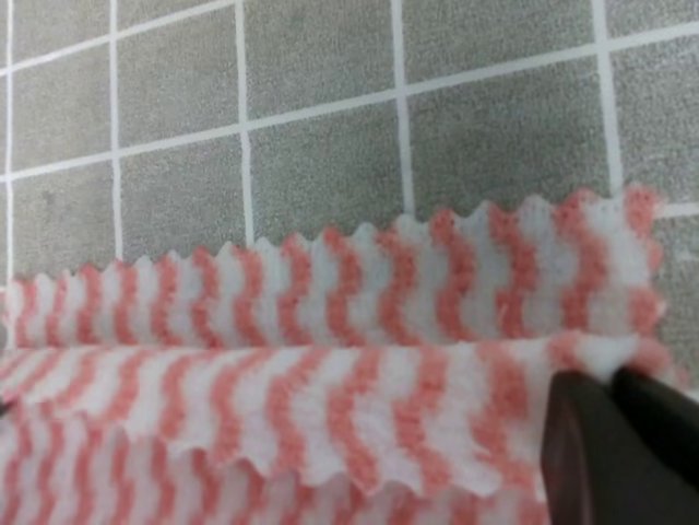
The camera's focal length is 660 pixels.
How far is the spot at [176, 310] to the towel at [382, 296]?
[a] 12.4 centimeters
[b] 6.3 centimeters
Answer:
[b]
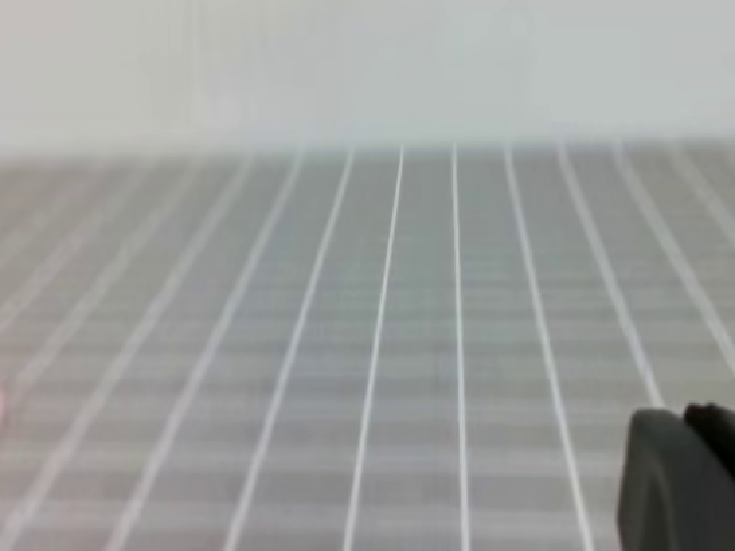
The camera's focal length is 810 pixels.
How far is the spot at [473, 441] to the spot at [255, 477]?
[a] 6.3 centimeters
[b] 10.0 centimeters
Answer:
[b]
